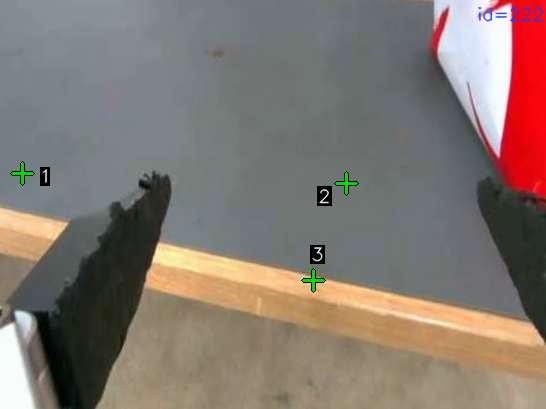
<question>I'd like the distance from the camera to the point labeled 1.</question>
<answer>11.5 inches</answer>
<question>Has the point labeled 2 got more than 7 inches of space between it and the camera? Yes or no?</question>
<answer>yes</answer>
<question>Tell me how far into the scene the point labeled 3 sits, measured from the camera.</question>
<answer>8.9 inches</answer>
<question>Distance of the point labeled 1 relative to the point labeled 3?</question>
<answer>8.9 inches</answer>
